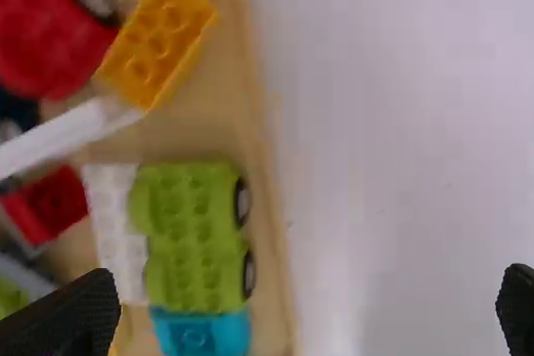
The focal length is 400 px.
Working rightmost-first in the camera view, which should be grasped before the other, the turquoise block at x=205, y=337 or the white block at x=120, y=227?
the turquoise block
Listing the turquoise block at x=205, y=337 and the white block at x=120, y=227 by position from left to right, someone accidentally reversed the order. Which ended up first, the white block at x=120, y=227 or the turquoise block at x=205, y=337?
the turquoise block
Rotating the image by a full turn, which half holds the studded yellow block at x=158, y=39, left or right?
left
